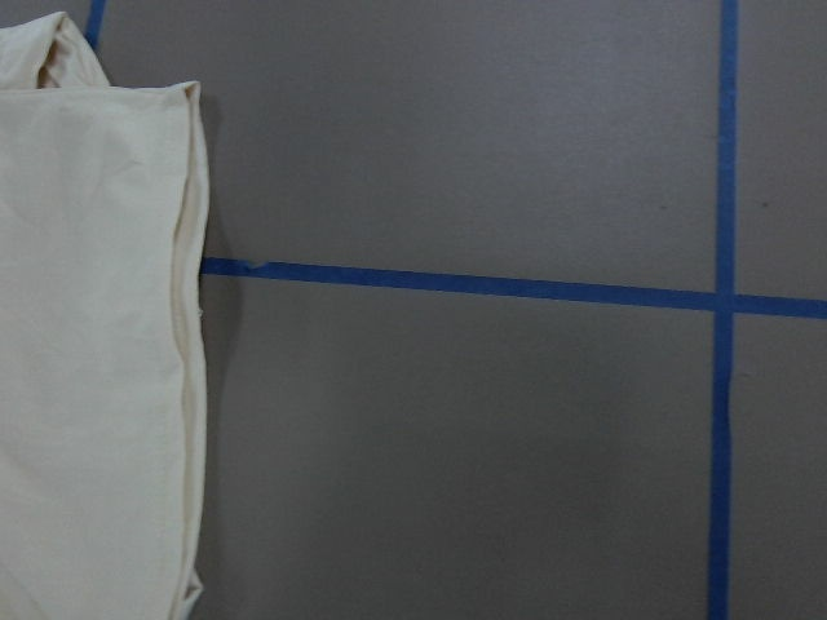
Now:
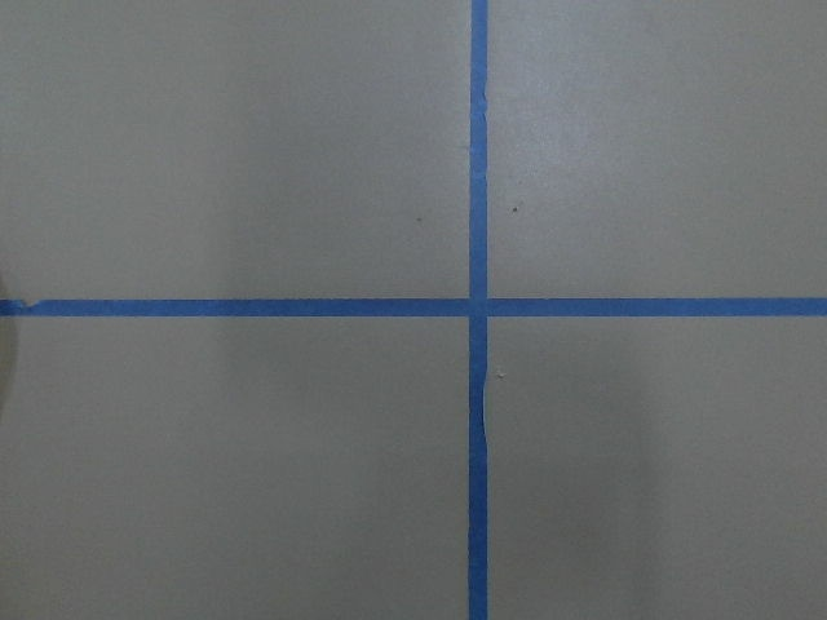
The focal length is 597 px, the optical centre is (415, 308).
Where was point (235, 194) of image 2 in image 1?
[469, 168]
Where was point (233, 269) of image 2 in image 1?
[466, 244]
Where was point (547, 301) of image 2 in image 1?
[797, 302]
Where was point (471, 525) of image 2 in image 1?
[712, 523]
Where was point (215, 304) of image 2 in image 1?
[447, 278]
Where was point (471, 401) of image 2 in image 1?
[715, 398]
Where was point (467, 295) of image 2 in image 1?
[713, 289]
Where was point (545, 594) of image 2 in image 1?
[789, 598]
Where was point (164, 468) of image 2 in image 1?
[395, 439]
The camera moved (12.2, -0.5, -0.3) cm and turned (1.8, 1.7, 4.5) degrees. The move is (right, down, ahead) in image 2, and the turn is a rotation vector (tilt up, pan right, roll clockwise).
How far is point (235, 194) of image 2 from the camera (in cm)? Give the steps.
In image 1: (469, 168)
Lens distortion: small
With the camera's turn undone = (469, 168) rotated by (-1.8, -1.7, -4.5) degrees = (441, 185)
Parallax in x = 441 - 235 = 206 px
Pixels from centre = 441 - 415 = 26 px
Depth = (focal length * move right - pixels from centre * move ahead) / parallax = (597 * 12.2 - 26 * (-0.3)) / 206 = (7283.4 - (-7.8)) / 206 = 7291.2 / 206 = 35.4 cm
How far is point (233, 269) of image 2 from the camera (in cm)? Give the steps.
In image 1: (466, 244)
Lens distortion: small
With the camera's turn undone = (466, 244) rotated by (-1.8, -1.7, -4.5) degrees = (444, 260)
Parallax in x = 444 - 233 = 211 px
Pixels from centre = 444 - 415 = 29 px
Depth = (focal length * move right - pixels from centre * move ahead) / parallax = (597 * 12.2 - 29 * (-0.3)) / 211 = (7283.4 - (-8.7)) / 211 = 7292.1 / 211 = 34.6 cm
